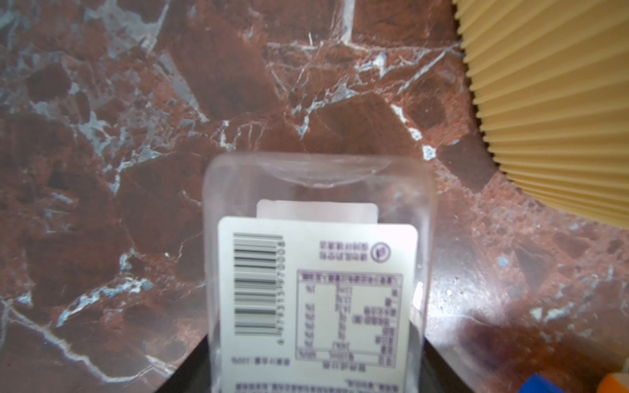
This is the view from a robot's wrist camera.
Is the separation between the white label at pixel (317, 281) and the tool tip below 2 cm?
no
